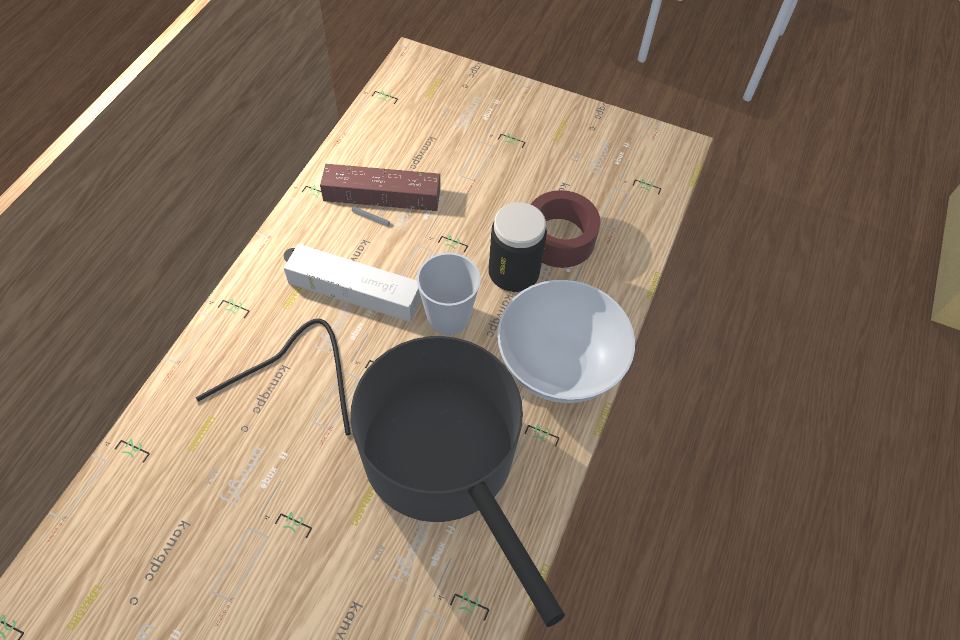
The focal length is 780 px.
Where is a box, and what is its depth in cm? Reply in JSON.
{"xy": [353, 282], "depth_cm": 108.6}
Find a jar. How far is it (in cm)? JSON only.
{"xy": [517, 246], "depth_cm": 104.0}
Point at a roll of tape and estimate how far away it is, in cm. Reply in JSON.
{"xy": [574, 214], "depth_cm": 118.8}
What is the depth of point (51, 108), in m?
2.486
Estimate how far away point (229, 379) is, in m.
1.040
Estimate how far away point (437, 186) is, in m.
1.184
